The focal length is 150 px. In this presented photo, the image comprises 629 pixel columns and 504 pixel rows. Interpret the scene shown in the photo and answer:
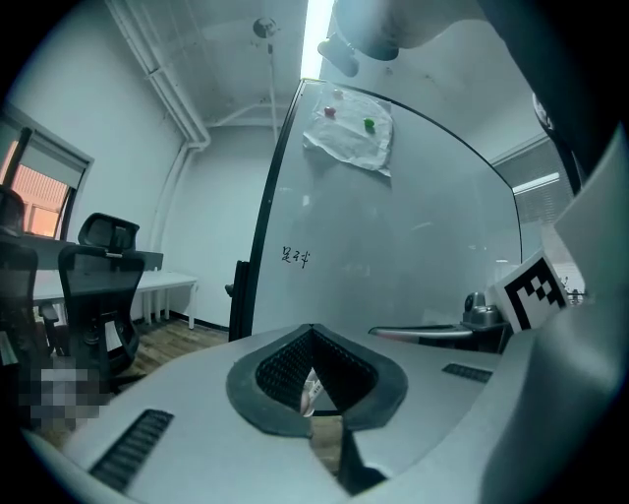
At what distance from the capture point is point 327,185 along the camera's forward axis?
0.875ft

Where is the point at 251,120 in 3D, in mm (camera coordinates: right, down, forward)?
(-995, -2158, 1872)

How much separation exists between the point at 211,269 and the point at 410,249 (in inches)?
87.87

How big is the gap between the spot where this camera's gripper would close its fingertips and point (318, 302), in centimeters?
14.4

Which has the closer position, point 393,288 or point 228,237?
point 393,288

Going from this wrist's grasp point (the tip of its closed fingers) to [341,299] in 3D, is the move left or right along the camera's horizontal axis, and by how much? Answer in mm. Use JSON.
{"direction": "right", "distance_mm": 45}

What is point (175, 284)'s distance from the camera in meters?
1.391

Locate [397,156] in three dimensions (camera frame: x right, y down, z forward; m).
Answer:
(0.204, -0.227, 0.288)

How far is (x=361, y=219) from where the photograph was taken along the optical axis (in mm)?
266

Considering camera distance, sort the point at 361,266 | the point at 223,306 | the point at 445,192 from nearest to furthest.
the point at 361,266 → the point at 445,192 → the point at 223,306

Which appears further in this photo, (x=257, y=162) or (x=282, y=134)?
(x=257, y=162)

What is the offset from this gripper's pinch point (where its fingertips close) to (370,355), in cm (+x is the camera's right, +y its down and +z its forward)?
(2.1, -0.2, -4.9)

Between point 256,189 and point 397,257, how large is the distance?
2111mm

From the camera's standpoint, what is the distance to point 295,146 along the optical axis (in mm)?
270

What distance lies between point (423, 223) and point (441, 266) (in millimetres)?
108

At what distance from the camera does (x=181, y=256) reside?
1.790 m

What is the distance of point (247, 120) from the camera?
186.4 cm

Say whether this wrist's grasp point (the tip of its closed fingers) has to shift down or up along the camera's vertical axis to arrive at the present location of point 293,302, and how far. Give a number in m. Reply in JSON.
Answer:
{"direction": "down", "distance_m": 0.035}

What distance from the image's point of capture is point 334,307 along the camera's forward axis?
0.251m

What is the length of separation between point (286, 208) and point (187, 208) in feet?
8.213

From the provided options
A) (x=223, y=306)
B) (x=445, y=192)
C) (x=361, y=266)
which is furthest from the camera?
(x=223, y=306)

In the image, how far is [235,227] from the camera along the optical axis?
1880 millimetres

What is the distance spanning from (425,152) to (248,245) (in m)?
1.968

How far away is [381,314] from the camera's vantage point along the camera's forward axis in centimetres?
25.7

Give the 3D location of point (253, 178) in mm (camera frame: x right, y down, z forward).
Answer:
(-844, -1051, 1936)

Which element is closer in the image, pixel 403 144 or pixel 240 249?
pixel 403 144

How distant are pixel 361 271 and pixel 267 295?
0.170m
